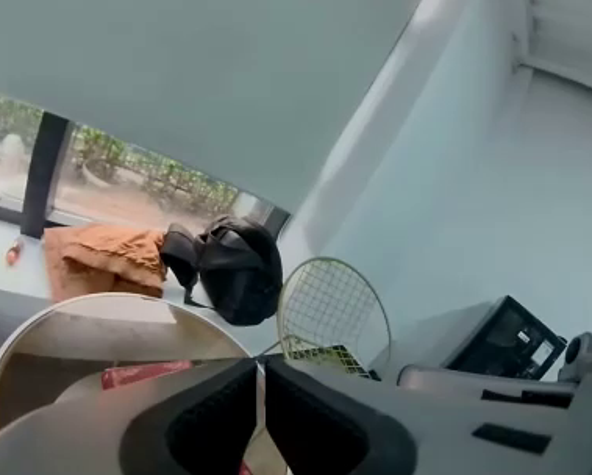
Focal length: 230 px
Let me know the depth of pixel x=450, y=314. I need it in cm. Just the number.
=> 135.8
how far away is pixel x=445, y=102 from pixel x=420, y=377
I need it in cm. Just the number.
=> 118.4
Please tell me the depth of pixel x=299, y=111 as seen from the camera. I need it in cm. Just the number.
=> 76.3
